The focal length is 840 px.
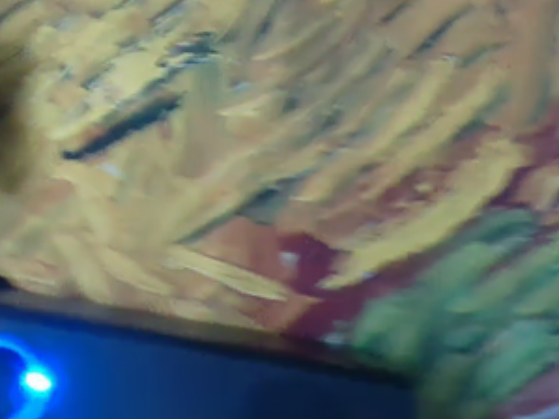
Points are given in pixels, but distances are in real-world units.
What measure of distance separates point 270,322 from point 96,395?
0.09 metres

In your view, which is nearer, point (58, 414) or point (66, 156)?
point (58, 414)

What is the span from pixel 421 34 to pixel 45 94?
17.1 centimetres

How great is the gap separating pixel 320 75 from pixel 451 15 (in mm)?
63

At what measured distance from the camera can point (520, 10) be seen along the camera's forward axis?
15.49 inches

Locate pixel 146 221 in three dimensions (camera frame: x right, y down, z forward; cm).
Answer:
(-6.0, 0.5, 37.7)

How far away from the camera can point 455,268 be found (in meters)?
0.39

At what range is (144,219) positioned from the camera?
377 mm

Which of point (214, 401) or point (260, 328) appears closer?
point (214, 401)

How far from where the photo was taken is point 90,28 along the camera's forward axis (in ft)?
1.24

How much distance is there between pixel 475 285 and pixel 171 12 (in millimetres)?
183

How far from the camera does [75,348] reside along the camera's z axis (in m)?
0.32

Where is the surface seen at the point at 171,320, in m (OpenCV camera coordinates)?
(-0.046, 0.048, 0.359)

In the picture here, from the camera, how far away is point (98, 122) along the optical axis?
1.239 ft

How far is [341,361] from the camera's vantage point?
33.8cm

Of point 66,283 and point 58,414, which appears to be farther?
point 66,283

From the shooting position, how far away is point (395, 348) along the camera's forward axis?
15.10 inches

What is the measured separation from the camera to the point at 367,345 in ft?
1.26

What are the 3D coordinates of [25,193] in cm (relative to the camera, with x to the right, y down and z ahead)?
(-11.5, -0.7, 37.4)

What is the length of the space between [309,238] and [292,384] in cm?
8.0

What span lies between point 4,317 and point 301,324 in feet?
0.43
